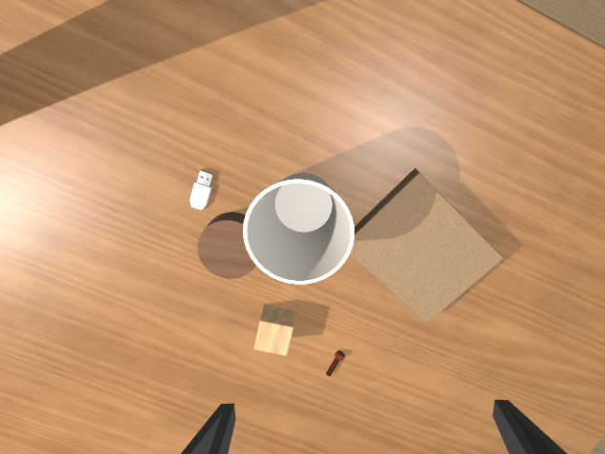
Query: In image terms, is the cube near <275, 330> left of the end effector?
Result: Yes.
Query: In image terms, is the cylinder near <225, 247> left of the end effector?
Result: Yes.
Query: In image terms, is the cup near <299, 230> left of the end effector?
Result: Yes.
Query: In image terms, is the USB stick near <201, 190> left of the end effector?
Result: Yes.
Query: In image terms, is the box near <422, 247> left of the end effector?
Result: No.
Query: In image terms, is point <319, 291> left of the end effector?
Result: Yes.
